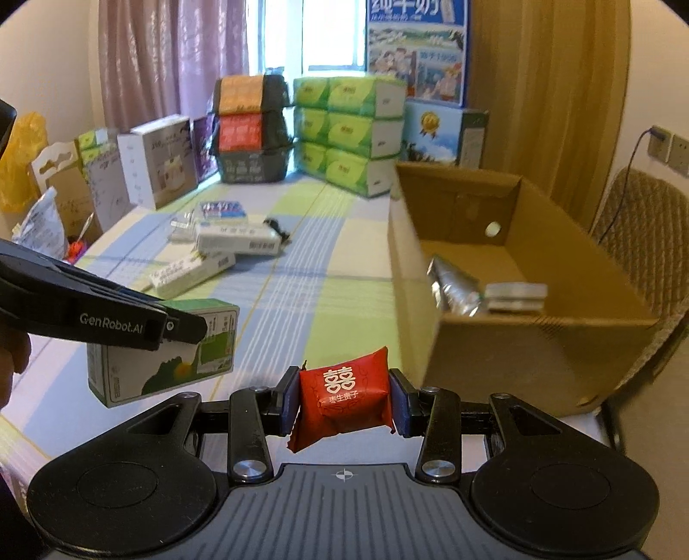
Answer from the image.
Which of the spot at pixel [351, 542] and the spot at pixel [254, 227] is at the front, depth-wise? the spot at pixel [351, 542]
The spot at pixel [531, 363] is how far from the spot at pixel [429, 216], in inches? 13.0 inches
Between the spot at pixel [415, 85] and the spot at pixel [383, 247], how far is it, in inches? 15.2 inches
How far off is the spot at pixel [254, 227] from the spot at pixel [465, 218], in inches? 12.9 inches
